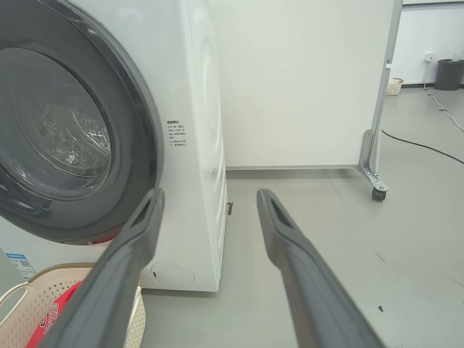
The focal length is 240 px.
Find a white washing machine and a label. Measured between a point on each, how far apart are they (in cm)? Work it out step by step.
White washing machine: at (62, 88), depth ≈ 39.4 cm
Label: at (176, 128), depth ≈ 38.5 cm
Gap in the image plane ≈ 20.2 cm
Depth gap = 39.4 - 38.5 = 0.9 cm
Distance = √(gap in the image plane² + depth gap²) = √(20.2² + 0.9²) = 20.2 cm
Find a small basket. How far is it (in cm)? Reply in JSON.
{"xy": [8, 334], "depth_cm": 45.8}
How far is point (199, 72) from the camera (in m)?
0.403
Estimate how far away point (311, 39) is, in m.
0.796
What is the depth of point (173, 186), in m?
0.438
